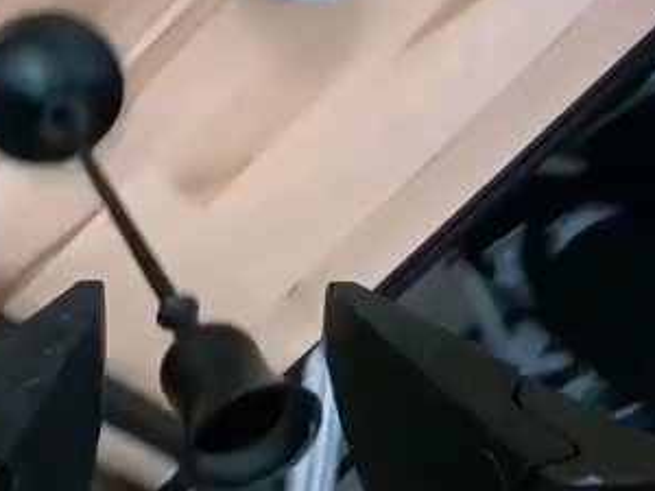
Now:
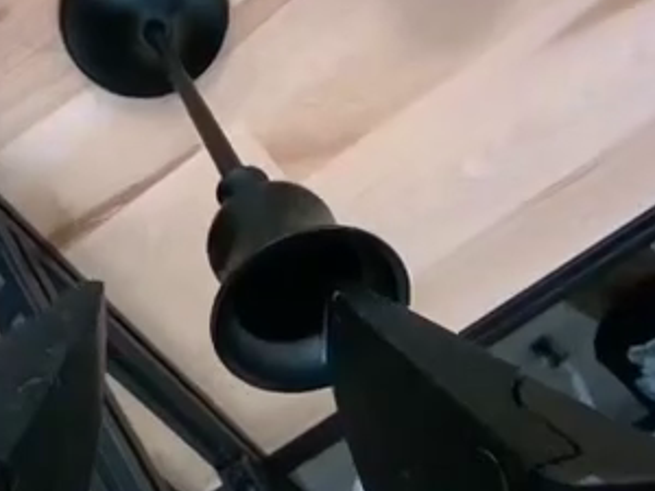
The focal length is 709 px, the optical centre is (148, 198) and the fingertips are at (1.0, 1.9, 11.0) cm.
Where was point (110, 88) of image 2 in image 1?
[24, 157]
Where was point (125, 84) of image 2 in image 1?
[38, 153]
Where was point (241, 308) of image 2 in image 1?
[203, 434]
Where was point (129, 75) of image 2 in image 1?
[41, 149]
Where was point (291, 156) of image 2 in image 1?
[198, 185]
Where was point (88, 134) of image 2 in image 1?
[11, 198]
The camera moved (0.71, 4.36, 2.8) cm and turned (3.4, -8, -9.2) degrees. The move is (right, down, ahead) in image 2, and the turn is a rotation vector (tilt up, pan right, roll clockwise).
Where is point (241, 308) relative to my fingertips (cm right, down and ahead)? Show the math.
Match in image 1: (203, 434)
Lens distortion: small
With the camera's turn undone = (203, 434) rotated by (-3.4, 8, 9.2) degrees = (262, 500)
Parallax in y = 500 − 308 = 192 px
Pixels from centre = 500 − 198 = 302 px
Depth = (focal length × move down − pixels from centre × move ahead) / parallax = (709 × 4.36 − 302 × 2.8) / 192 = (3091.24 − 845.6) / 192 = 2245.64 / 192 = 11.7 cm
Right of the camera = (x − centre x) × depth / focal length = (241 − 148) × 11.7 / 709 = 1.5 cm
Down from the camera = (y − centre y) × depth / focal length = (308 − 198) × 11.7 / 709 = 1.8 cm
From the fingertips = (right, down, depth) − fingertips = (1.5, 1.8, 11.7) − (1.0, 1.9, 11.0) = (0.5, -0.1, 0.7) cm
Would the fingertips close on that exact spot? maybe
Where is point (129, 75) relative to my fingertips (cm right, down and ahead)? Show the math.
Match in image 1: (41, 149)
Lens distortion: small
With the camera's turn undone = (41, 149) rotated by (-3.4, 8, 9.2) degrees = (146, 183)
Parallax in y = 183 − 75 = 108 px
Pixels from centre = 183 − 198 = -15 px
Depth = (focal length × move down − pixels from centre × move ahead) / parallax = (709 × 4.36 − (-15) × 2.8) / 108 = (3091.24 − (-42)) / 108 = 3133.24 / 108 = 29.0 cm
Right of the camera = (x − centre x) × depth / focal length = (129 − 148) × 29.0 / 709 = -0.8 cm
Down from the camera = (y − centre y) × depth / focal length = (75 − 198) × 29.0 / 709 = -5.0 cm
From the fingertips = (right, down, depth) − fingertips = (-0.8, -5.0, 29.0) − (1.0, 1.9, 11.0) = (-1.8, -6.9, 18.0) cm
Would the fingertips close on that exact spot? no
